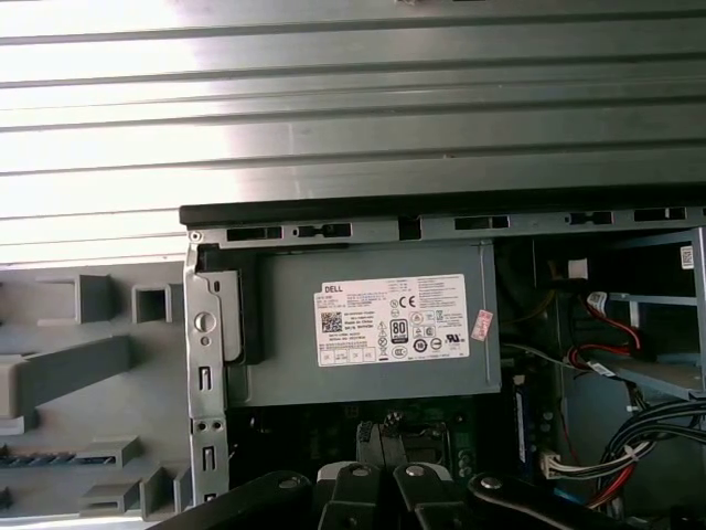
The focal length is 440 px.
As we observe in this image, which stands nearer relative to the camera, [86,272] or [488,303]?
[488,303]

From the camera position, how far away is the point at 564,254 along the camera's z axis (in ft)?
0.765

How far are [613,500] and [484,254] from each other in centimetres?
23.3

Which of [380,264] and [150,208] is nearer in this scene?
[380,264]

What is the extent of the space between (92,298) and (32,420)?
0.120 metres

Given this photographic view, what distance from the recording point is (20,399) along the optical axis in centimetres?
23.4

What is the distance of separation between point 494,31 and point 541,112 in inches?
3.30

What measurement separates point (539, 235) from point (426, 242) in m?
0.057

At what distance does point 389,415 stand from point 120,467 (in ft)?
0.712

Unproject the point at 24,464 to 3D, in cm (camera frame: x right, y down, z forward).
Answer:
(-26.7, 15.8, 35.3)

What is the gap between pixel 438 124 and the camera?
0.386m

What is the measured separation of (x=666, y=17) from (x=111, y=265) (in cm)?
54.2

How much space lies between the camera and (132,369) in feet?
1.211

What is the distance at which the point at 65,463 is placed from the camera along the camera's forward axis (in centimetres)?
35.2

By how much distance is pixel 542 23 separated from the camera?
390mm

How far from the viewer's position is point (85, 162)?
37.9 cm

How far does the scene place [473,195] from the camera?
21.4cm

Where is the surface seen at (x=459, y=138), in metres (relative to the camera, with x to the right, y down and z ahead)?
(0.095, -0.117, 0.386)

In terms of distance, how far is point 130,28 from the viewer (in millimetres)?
383

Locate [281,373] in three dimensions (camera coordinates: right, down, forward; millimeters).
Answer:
(-35, 52, 220)
